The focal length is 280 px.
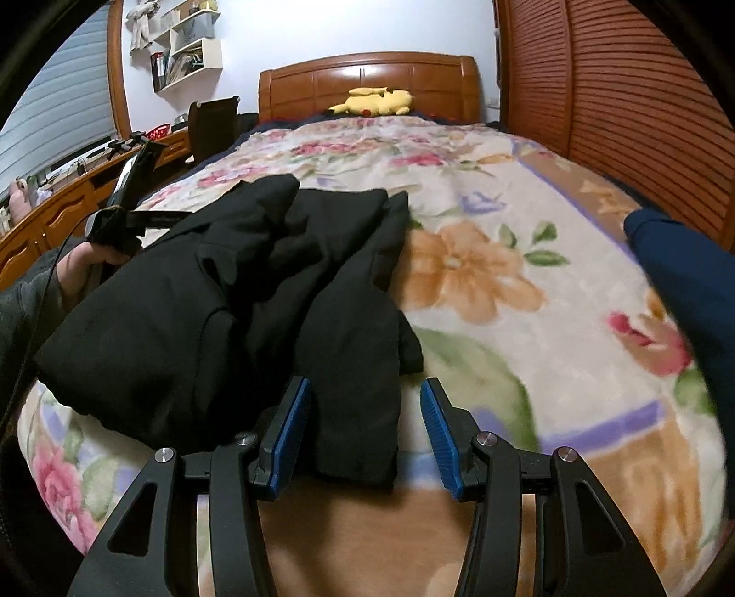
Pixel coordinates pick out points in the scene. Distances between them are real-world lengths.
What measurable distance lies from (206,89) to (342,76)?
1035 mm

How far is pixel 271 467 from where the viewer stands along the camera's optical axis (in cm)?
6.7

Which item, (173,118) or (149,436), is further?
(173,118)

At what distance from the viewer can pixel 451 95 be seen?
127.0cm

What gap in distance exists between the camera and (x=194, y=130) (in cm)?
101.3

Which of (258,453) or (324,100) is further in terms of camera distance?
(324,100)

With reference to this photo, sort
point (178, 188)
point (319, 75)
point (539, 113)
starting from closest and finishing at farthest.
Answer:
point (178, 188) → point (539, 113) → point (319, 75)

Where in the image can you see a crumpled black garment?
(257, 294)

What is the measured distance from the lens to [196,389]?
89mm

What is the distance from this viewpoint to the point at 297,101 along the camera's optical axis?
1372 mm

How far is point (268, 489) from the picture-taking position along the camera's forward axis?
6.2 centimetres

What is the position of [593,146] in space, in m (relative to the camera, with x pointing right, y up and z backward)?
(0.566, 0.429, -0.483)

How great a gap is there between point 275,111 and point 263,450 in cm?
193.8

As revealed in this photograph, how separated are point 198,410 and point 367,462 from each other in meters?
0.07

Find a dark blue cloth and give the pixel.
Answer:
[680,276]

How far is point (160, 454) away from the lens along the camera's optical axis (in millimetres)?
62

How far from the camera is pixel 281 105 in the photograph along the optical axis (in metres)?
1.39

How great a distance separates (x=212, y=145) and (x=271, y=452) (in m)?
1.67

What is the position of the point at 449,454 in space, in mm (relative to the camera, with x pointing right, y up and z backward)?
(23, -39, -74)
